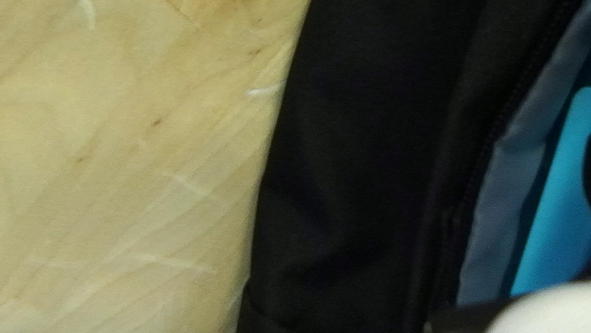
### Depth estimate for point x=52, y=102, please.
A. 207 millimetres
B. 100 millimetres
A. 207 millimetres

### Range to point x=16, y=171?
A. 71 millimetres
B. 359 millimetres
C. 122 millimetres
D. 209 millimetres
D. 209 millimetres

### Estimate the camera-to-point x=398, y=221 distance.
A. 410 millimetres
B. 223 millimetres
B. 223 millimetres

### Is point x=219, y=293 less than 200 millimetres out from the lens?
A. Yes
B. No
B. No

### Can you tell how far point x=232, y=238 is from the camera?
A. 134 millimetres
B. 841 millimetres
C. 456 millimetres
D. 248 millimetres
D. 248 millimetres

